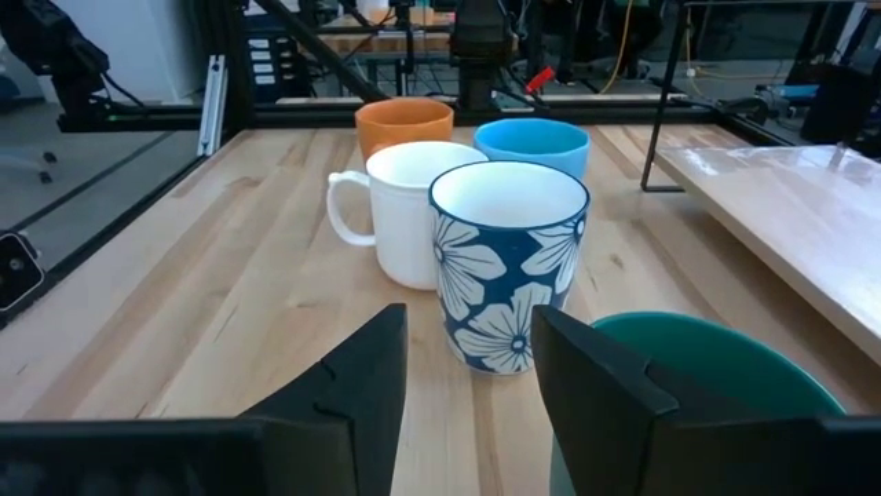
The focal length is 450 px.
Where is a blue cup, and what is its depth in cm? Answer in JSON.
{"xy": [545, 142], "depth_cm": 38.0}
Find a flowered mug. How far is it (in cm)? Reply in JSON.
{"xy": [510, 205], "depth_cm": 26.8}
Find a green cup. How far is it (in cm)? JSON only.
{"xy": [726, 360], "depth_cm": 15.1}
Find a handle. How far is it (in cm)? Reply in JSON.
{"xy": [362, 240], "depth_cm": 36.2}
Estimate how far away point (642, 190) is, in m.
0.481
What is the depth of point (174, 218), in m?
0.441
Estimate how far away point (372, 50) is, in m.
1.534
